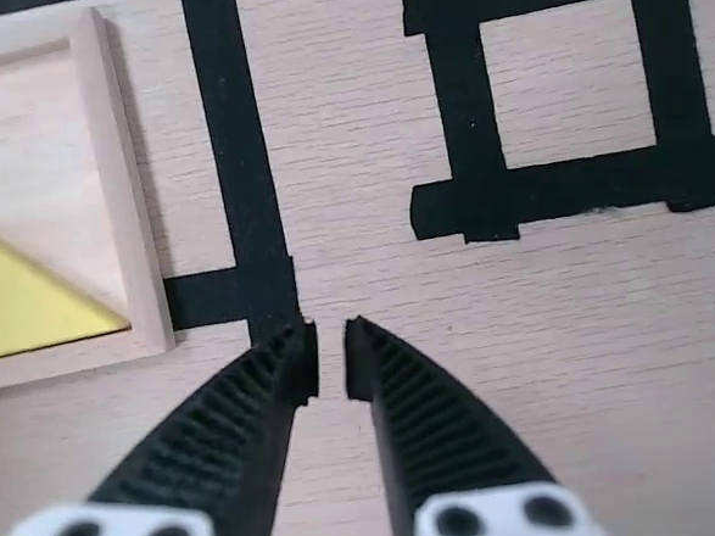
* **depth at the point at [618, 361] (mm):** 188
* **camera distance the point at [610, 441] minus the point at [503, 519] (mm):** 112
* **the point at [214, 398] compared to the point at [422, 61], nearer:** point at [214, 398]
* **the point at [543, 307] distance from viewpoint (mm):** 188
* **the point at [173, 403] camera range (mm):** 195
